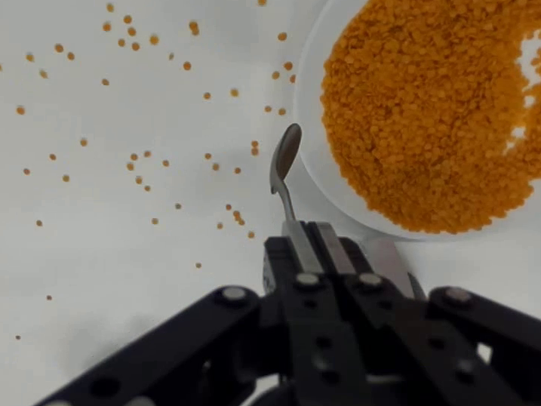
Q1. Which is closer to where the photo was taken from, pixel column 514, row 271 or the plate at column 311, row 96?
A1. The plate at column 311, row 96

Q2. Tell me the distance from the viewpoint to pixel column 241, row 44.
A2. 0.278 metres

Q3. From the viewpoint of this shot, is the orange grains at column 425, row 88 under 0.15 metres away?
A3. No

Q4. Pixel column 154, row 177 or pixel column 361, row 36, farther from camera?
A4. Pixel column 154, row 177

Q5. What's the distance from my viewpoint to pixel column 109, row 129?
A5. 0.299 metres

Q6. depth of pixel column 448, row 73
A6. 0.287 metres

